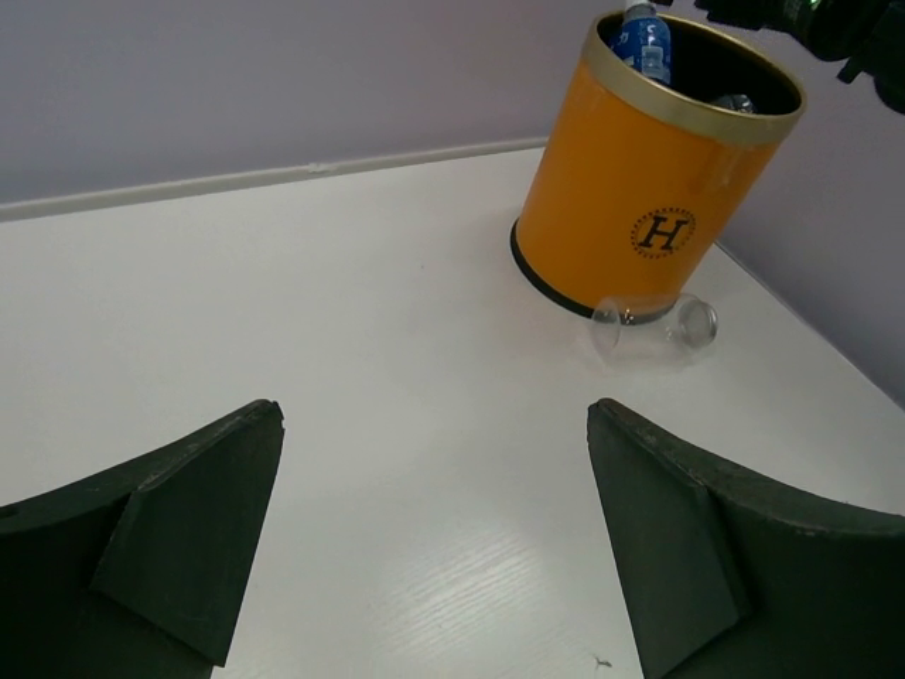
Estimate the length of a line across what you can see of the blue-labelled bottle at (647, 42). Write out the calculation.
Real span ≈ 5.4 cm
Opposite edges: (614, 42), (670, 42)
Span in pixels = 670 − 614 = 56 px
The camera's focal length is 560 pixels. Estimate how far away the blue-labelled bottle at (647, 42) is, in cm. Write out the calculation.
Depth = focal length × real span / span in pixels = 560 × 5.4 / 56 = 54.0 cm
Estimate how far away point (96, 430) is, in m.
0.44
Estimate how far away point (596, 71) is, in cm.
50.9
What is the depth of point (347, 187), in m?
0.71
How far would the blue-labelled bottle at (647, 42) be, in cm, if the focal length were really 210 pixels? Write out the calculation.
Depth = focal length × real span / span in pixels = 210 × 5.4 / 56 = 20.2 cm
